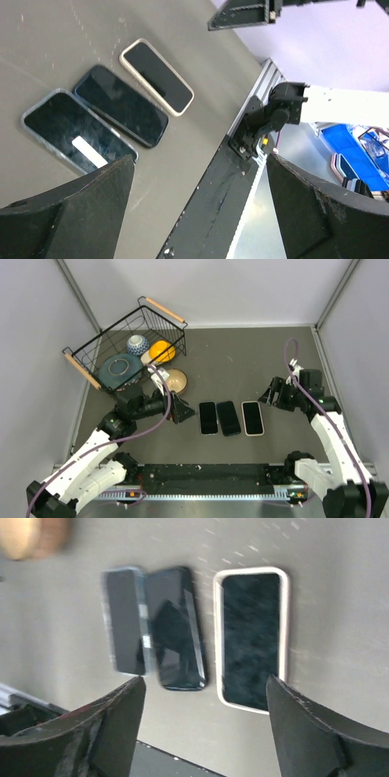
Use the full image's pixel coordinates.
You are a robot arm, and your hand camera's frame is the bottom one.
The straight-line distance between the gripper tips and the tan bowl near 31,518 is 35.3 cm.
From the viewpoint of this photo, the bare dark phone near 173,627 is 32.0 cm away.
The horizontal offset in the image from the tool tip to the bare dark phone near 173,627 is 4.3 cm left.
